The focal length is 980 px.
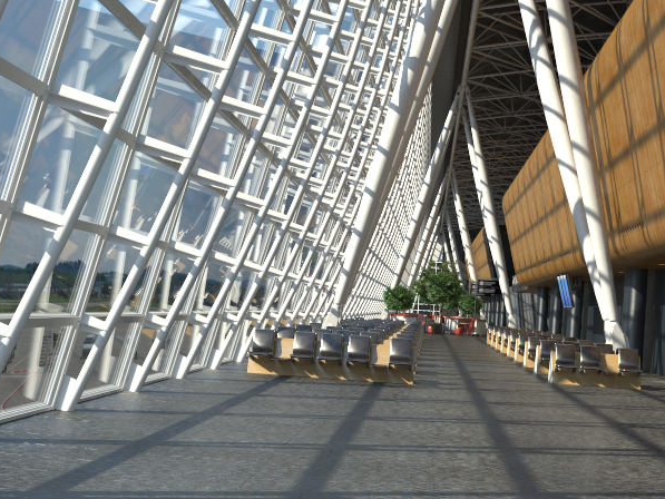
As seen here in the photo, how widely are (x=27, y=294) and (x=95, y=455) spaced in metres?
1.58

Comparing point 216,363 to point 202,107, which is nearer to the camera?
point 202,107

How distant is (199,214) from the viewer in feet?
51.9

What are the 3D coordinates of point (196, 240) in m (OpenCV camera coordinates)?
(-2.24, -0.15, 16.11)

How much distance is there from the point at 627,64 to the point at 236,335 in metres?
10.3

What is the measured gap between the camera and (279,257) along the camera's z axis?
81.0 ft

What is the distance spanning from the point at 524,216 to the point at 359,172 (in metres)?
19.8

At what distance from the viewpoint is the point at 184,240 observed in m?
15.4

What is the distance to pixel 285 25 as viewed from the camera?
17679mm

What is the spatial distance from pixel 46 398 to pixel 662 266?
67.5 ft

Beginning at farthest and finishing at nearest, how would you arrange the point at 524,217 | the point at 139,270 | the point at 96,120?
the point at 524,217 > the point at 139,270 > the point at 96,120

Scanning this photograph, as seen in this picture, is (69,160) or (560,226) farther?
(560,226)

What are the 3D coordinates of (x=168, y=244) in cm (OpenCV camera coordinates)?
(-239, -7, 1427)

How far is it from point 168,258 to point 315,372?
5319 millimetres

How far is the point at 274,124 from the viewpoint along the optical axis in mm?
19313

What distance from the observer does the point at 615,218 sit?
25413mm

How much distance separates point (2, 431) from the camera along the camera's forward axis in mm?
9536

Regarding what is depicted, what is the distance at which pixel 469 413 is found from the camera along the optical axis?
14.1 metres

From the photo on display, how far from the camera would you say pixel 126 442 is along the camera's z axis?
9.35m

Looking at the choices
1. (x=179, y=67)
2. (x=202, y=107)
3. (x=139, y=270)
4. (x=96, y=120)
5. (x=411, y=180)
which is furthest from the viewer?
(x=411, y=180)

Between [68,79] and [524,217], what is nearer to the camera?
[68,79]

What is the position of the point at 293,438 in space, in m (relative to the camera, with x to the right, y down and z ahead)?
(-0.42, 2.03, 10.44)

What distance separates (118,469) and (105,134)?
2985 mm
